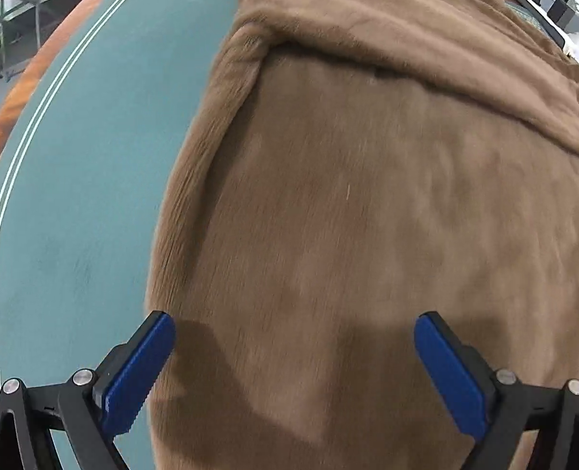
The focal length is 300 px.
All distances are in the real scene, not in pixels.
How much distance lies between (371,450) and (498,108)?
8.87 inches

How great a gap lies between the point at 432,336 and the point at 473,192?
0.298 feet

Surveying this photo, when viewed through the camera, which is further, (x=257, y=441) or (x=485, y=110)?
(x=485, y=110)

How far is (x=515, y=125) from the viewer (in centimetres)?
15.9

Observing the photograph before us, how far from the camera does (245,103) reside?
143 mm

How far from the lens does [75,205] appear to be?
13.3cm

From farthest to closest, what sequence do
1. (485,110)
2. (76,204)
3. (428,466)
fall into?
(485,110) > (76,204) > (428,466)

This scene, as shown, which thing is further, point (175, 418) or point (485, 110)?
point (485, 110)

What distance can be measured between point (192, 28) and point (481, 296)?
0.860 feet

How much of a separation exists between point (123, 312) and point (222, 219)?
2.56 inches

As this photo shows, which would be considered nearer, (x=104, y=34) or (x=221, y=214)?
(x=221, y=214)

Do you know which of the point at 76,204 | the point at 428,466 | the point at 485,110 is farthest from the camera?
the point at 485,110

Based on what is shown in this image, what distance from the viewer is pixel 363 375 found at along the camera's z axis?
0.11 m

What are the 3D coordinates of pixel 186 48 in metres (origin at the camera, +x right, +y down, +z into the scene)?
(-0.074, -0.132, 0.171)

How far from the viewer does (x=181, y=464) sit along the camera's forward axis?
9.4 centimetres

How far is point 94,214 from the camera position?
13.2cm

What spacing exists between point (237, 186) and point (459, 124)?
0.14 m

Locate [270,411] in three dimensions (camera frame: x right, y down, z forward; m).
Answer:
(-0.008, 0.072, 0.105)

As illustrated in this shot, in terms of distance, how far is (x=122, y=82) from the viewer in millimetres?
160

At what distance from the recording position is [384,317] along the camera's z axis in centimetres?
11.8

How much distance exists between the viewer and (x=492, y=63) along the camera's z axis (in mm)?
157

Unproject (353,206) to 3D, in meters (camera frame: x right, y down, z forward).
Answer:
(0.029, -0.013, 0.131)

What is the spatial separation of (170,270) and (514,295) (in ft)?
0.56
